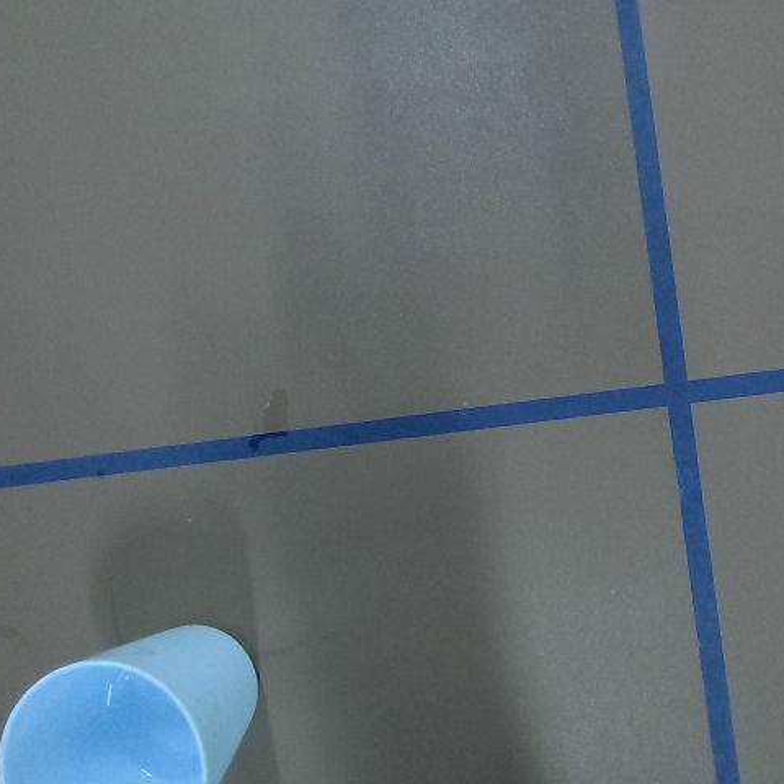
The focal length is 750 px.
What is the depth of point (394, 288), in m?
0.339
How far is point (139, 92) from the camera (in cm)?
35.1
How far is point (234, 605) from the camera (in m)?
0.342
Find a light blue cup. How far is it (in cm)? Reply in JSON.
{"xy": [155, 711], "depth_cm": 33.3}
